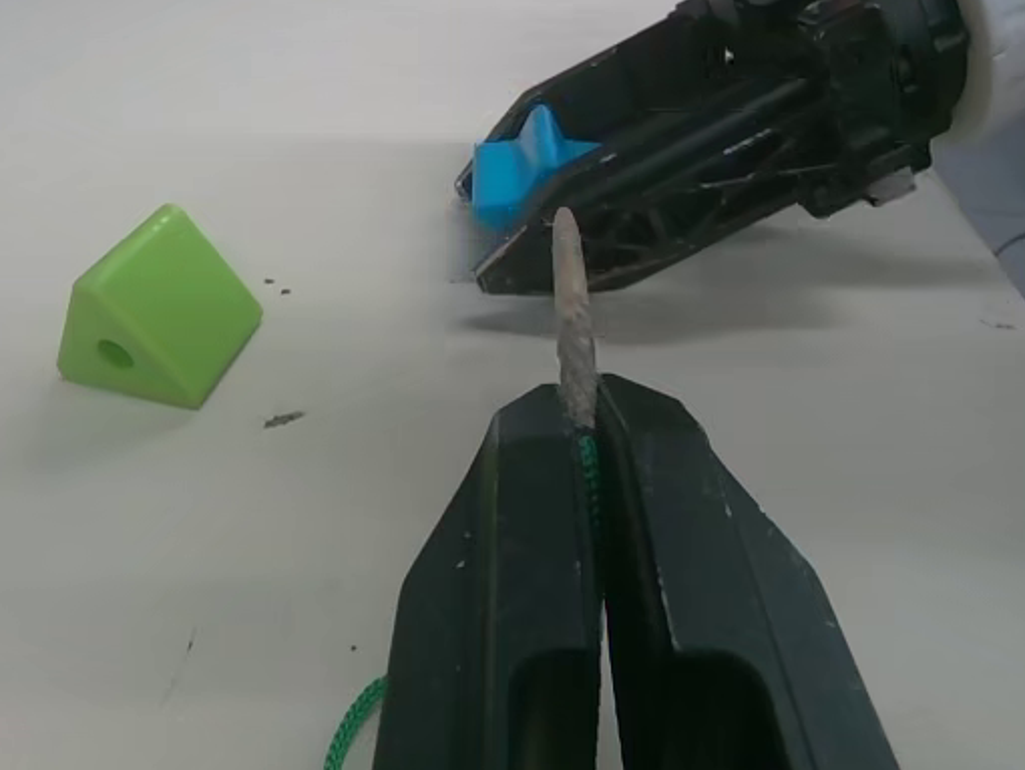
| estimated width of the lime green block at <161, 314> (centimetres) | 4 |
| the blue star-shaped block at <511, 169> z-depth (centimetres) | 18 |
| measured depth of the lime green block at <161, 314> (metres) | 0.15 |
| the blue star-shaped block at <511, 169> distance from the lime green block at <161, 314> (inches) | 3 |
